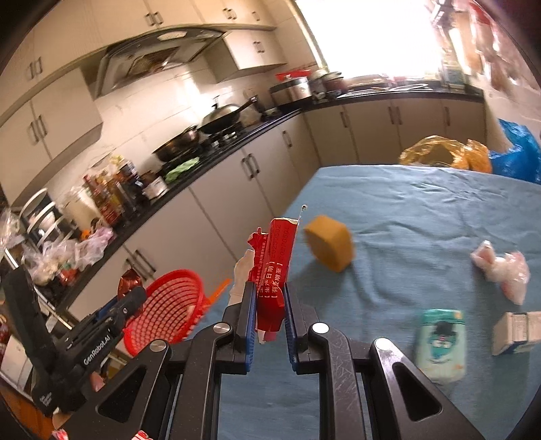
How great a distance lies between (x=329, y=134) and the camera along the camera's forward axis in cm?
145.9

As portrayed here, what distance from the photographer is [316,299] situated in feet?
0.798

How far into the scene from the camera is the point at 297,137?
56.37 inches

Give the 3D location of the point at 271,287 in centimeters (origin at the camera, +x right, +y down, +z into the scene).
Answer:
(0.2, 2.9, 10.7)

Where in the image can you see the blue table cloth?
[406, 210]

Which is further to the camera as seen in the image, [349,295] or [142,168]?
[142,168]

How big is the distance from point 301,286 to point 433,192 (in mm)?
305

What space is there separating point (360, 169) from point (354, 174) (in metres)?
0.027

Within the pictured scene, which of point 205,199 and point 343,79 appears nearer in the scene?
point 205,199

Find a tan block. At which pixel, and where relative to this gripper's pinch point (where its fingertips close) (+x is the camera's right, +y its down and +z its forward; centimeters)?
(330, 242), offset (7.1, -2.6, 9.9)

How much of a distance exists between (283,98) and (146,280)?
5.211 feet

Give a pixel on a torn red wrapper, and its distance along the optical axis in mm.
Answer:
(274, 267), 111 mm

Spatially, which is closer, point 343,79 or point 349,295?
point 349,295

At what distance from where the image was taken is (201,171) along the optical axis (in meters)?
0.906

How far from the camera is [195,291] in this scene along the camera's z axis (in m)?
0.416

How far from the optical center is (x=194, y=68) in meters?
1.218

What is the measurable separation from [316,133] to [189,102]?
105.1 cm

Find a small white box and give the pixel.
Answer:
(514, 332)

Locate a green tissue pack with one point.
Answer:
[440, 342]

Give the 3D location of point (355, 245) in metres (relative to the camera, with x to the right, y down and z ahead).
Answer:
(0.130, 0.018, 0.284)

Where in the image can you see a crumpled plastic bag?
(504, 271)

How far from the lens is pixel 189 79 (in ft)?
4.004

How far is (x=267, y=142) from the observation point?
3.973 ft
